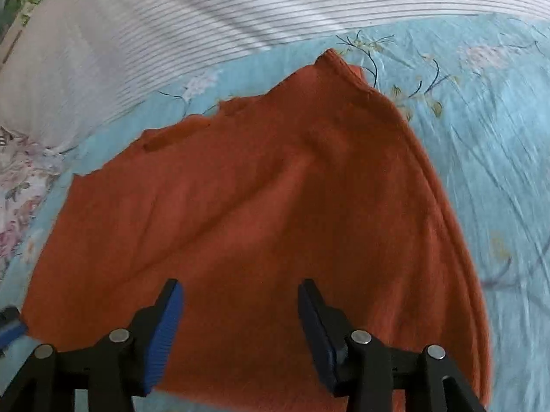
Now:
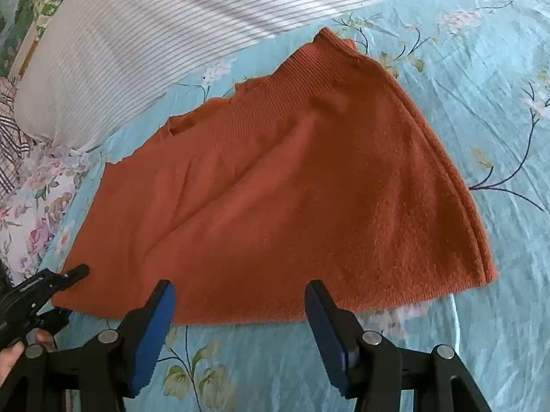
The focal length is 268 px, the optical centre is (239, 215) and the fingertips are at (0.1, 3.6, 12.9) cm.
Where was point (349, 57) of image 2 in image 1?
[357, 90]
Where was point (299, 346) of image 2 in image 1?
out of view
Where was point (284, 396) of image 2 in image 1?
out of view
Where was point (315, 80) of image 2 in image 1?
[313, 113]
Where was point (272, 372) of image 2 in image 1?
out of view
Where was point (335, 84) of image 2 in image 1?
[336, 121]
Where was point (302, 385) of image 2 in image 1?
out of view
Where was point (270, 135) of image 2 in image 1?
[253, 172]
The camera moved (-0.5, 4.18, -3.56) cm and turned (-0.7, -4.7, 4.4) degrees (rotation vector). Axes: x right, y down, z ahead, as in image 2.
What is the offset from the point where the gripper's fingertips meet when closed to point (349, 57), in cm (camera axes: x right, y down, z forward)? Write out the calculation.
Same point in image 1: (357, 90)
Lens distortion: too large to triangulate
Depth by eye ≈ 20.7 cm
Right of the camera ≈ 10.5 cm
Down from the camera ≈ -15.2 cm
Offset = (right, down, depth) − fingertips = (10.5, -15.2, 20.7) − (0.1, 3.6, 12.9) = (10.4, -18.8, 7.8) cm
Would closing now pinch that exact spot? no
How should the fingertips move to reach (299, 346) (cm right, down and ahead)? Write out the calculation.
Same point in image 1: out of view, so can't triangulate
Depth by eye ≈ 13.8 cm
Right of the camera ≈ 3.5 cm
Down from the camera ≈ 7.5 cm
Offset = (right, down, depth) − fingertips = (3.5, 7.5, 13.8) − (0.1, 3.6, 12.9) = (3.4, 3.9, 0.9) cm
Would closing now pinch that exact spot? no
